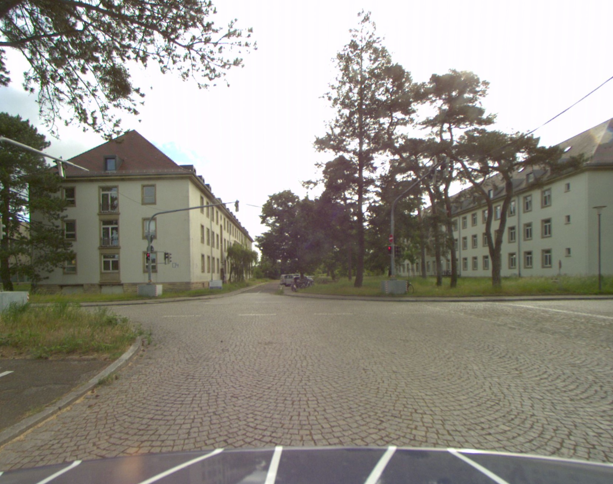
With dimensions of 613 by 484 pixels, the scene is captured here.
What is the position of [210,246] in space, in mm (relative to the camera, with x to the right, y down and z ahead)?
(-12529, 607, 42150)

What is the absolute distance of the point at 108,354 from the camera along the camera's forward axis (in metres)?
5.94

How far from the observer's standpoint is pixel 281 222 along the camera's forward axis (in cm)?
4573

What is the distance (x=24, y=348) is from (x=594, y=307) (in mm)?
21249

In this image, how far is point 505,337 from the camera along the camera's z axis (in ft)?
29.9

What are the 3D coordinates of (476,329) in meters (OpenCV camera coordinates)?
(5.03, 2.67, 10.31)

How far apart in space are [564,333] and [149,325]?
506 inches

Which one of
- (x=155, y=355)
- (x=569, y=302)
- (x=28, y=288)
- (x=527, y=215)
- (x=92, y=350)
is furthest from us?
(x=527, y=215)

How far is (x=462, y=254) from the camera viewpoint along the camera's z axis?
60.5 metres

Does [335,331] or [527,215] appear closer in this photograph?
[335,331]

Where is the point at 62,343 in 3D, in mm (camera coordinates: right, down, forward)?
(-4913, 2010, 6147)

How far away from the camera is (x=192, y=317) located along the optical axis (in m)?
13.2

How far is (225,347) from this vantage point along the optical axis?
7452mm

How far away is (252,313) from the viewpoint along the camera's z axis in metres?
14.2

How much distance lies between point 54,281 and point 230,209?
112ft

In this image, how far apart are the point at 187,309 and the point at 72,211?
25598 mm

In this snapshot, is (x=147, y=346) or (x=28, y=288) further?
(x=28, y=288)

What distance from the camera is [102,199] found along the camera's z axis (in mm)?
33648

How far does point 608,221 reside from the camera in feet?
120

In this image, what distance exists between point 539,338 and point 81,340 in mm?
11048

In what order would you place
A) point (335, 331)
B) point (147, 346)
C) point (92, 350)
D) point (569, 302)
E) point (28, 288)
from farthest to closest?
point (28, 288) > point (569, 302) > point (335, 331) > point (147, 346) > point (92, 350)

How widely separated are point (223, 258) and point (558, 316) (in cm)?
4416

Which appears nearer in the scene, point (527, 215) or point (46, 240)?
point (46, 240)
